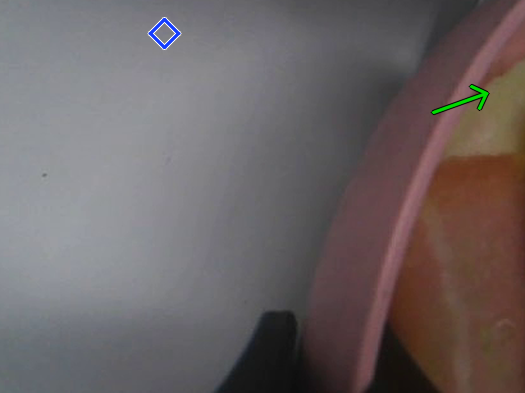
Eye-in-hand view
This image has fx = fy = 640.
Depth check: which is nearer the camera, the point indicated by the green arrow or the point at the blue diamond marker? The point indicated by the green arrow.
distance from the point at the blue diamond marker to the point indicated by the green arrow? 11.2 cm.
